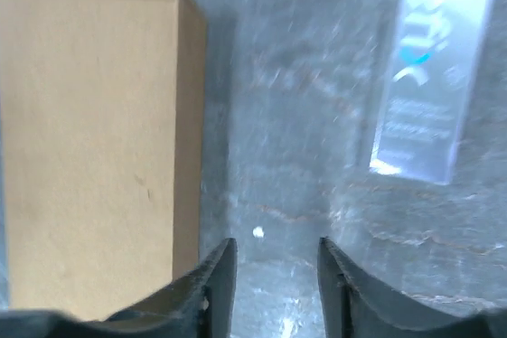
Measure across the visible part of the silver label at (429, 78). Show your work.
Physical size: about 4.4 cm
Opposite edges: (386, 69), (471, 88)
Size in the image = sqrt((471 - 386)^2 + (88 - 69)^2) = 87 px
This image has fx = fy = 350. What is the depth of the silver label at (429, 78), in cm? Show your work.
Depth = focal length * physical size / size in the image = 350 * 4.4 / 87 = 17.7 cm
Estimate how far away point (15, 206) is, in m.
0.18
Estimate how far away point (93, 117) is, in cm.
17.5
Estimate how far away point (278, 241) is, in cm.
23.5
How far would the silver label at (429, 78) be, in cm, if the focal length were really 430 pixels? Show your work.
Depth = focal length * physical size / size in the image = 430 * 4.4 / 87 = 21.7 cm
